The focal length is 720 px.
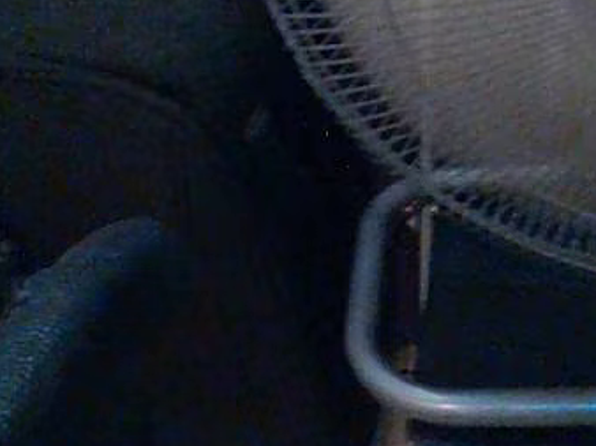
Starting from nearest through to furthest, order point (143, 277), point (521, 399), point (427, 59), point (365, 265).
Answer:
point (143, 277)
point (427, 59)
point (521, 399)
point (365, 265)

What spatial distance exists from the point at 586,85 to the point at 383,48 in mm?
97

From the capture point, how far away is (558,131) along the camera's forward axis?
0.321m

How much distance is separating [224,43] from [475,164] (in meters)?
0.169

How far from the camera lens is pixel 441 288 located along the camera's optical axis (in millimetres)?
495

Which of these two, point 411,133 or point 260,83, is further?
point 260,83

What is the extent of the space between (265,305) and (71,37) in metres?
0.208

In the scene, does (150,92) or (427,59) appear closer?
(427,59)

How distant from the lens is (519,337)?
457 mm

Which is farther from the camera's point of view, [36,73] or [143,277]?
[36,73]

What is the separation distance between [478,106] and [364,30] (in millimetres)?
65

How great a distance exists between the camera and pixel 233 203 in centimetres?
44.3

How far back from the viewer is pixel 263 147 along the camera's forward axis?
447mm

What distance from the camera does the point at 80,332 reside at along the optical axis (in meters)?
0.075

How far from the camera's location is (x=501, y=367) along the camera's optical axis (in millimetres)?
445

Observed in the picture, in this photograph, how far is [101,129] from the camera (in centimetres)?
42.4

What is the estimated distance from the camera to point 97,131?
1.397 feet

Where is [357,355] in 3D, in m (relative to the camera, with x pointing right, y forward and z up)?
(0.037, 0.447, -0.082)

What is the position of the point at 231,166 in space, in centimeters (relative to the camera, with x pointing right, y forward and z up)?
(-3.9, 43.2, 3.4)

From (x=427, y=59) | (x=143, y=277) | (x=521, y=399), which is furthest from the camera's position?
(x=521, y=399)

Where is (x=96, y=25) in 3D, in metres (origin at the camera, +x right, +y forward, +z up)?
(-0.121, 0.443, 0.120)

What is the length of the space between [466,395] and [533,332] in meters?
0.080

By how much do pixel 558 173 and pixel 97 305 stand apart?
1.004 feet
